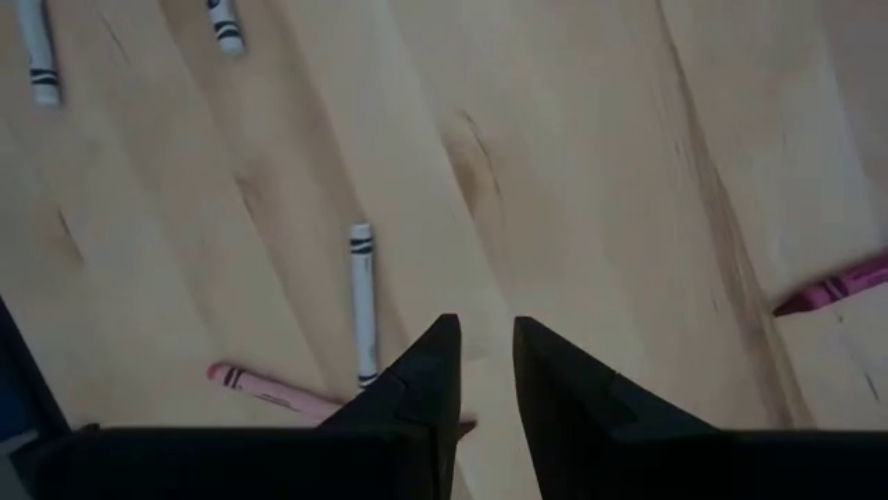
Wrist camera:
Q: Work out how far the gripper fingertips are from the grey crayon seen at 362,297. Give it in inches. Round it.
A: 4 inches.
